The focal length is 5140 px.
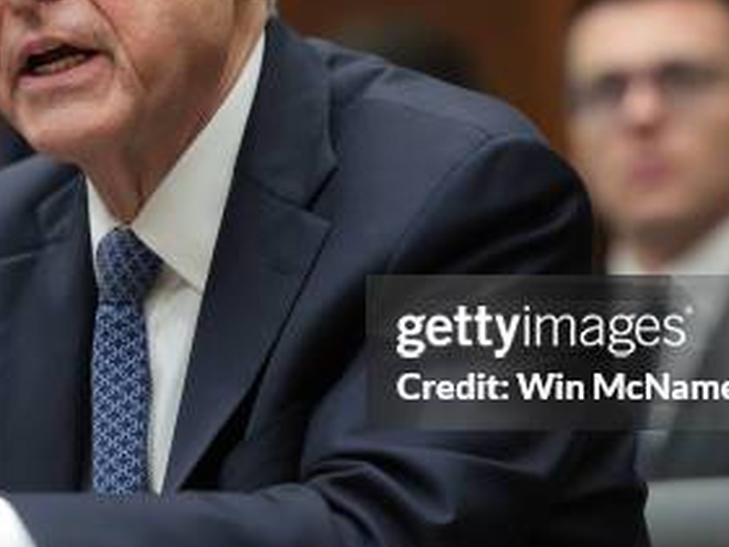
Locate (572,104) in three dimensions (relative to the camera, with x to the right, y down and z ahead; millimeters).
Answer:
(283, -230, 7011)

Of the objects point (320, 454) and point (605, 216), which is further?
point (605, 216)

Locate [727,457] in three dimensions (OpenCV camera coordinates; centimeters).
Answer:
(39, 20, 547)

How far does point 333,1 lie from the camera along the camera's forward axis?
31.2 feet

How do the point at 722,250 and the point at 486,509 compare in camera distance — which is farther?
the point at 722,250

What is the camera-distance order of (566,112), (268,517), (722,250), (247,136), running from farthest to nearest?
1. (566,112)
2. (722,250)
3. (247,136)
4. (268,517)

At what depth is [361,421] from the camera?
11.8 ft

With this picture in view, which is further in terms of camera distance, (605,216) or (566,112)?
(566,112)

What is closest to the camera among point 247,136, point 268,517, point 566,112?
point 268,517

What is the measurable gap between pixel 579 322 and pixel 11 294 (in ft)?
2.83

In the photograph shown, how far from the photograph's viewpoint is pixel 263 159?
13.2ft

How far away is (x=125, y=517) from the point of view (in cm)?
327

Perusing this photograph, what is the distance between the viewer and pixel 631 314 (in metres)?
3.50

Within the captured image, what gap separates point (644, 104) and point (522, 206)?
2.71 m

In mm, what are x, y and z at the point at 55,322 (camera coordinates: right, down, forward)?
(-250, 40, 4156)

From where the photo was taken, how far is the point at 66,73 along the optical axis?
400 cm

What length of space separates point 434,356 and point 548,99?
19.4 ft

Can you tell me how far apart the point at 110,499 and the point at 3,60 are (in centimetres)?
78

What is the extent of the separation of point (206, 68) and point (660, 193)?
231cm

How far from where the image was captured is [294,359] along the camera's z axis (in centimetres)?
373

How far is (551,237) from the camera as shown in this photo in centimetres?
381

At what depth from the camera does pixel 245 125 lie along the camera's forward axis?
13.6ft

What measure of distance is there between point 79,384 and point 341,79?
1.18ft
